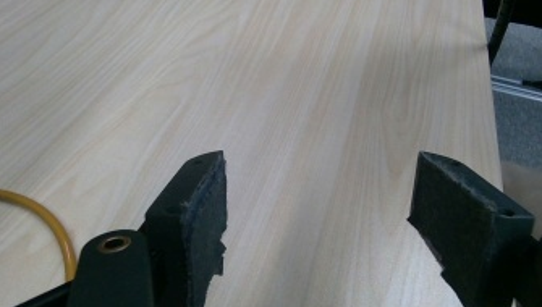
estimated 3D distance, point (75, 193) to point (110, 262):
17.5 centimeters.
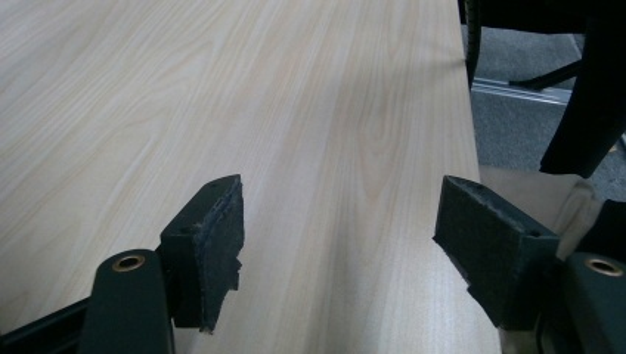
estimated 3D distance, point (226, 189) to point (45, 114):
23.9 centimeters.
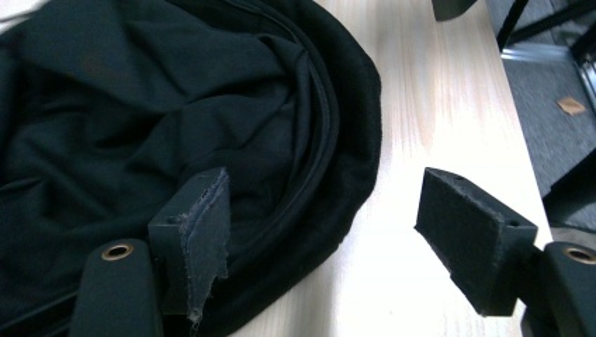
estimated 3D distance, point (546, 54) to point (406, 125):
143.8 centimeters.
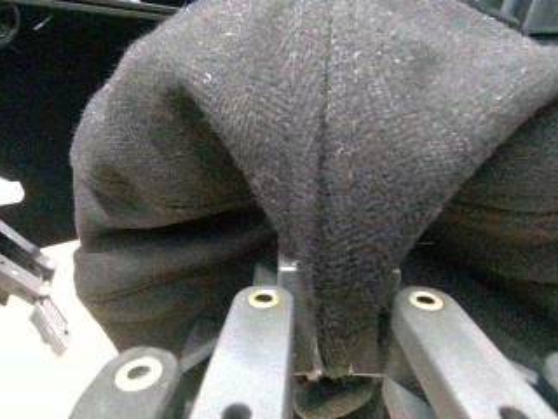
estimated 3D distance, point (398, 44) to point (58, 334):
29.2 centimeters.
